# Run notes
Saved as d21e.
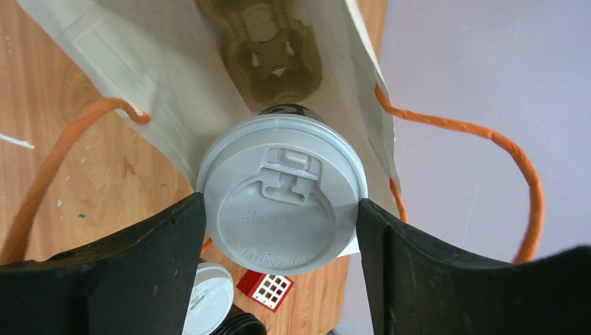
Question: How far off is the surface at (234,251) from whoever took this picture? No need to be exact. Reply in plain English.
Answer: 15 centimetres.

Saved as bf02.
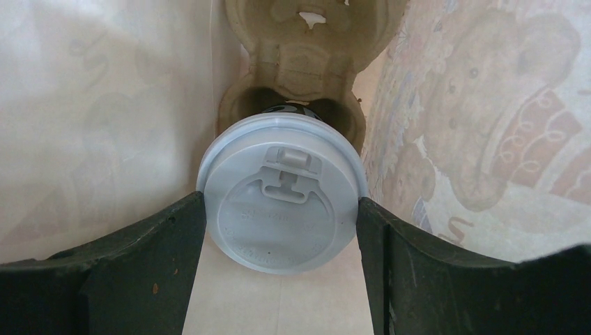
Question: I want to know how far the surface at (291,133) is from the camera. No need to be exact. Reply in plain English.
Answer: Somewhere near 13 centimetres.

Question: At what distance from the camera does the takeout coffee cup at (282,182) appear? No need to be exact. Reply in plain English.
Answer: Its depth is about 13 centimetres.

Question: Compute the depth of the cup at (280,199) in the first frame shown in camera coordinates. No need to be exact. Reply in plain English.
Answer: It's 14 centimetres away.

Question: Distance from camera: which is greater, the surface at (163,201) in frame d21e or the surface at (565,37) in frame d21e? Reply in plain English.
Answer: The surface at (565,37) in frame d21e is farther.

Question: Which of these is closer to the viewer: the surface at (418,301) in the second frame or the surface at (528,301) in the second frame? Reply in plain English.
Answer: Pretty sure it's the surface at (528,301) in the second frame.

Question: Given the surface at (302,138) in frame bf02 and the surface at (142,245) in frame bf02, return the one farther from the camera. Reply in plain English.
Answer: It's the surface at (302,138) in frame bf02.

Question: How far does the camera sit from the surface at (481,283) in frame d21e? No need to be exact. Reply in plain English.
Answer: 5 centimetres or so.

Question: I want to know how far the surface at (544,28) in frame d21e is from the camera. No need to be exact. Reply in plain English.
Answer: Its depth is about 45 centimetres.

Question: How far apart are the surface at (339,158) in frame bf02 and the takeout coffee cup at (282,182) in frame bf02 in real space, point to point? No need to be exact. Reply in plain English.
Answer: My estimate is 3 centimetres.

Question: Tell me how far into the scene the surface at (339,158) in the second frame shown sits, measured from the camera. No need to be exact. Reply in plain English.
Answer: About 13 centimetres from the camera.

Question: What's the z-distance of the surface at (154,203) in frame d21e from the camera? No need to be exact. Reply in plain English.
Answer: 36 centimetres, roughly.

